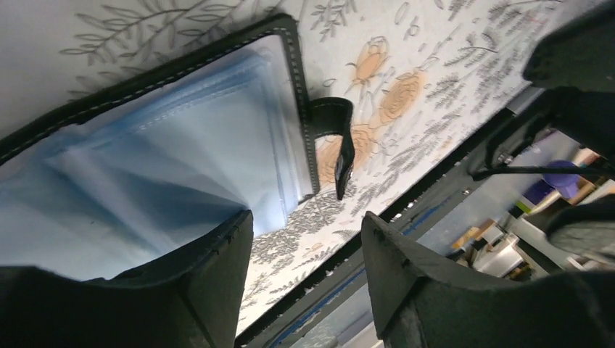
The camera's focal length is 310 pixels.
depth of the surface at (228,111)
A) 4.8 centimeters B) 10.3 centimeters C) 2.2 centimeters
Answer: B) 10.3 centimeters
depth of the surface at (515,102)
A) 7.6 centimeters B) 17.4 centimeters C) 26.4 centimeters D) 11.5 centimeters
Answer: C) 26.4 centimeters
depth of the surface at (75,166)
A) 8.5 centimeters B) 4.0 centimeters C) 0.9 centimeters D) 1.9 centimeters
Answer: A) 8.5 centimeters
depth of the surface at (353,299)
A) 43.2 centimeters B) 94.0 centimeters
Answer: A) 43.2 centimeters
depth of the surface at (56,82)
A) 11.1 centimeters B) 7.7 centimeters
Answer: B) 7.7 centimeters
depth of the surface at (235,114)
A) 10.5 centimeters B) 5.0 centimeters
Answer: A) 10.5 centimeters
